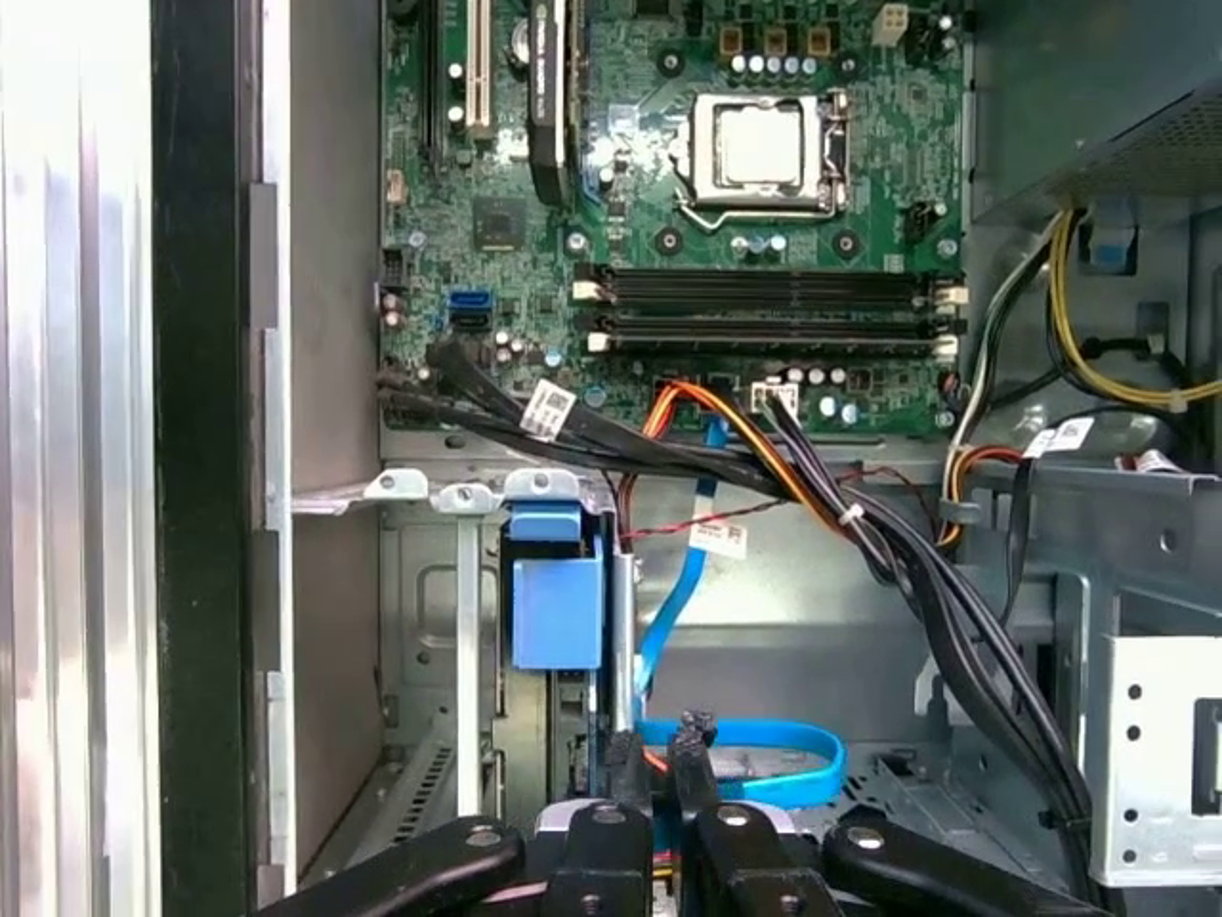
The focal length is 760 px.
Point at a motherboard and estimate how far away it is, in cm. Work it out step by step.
Pixel: (646, 191)
Endpoints: (384, 209), (958, 219)
Size in pixels = sqrt((958 - 384)^2 + (219 - 209)^2) = 574 px
Actual size ≈ 24.2 cm
Distance = focal length * actual size / size in pixels = 760 * 24.2 / 574 = 32.0 cm
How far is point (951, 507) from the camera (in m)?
0.299
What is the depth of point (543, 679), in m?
0.185
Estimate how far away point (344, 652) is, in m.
0.280
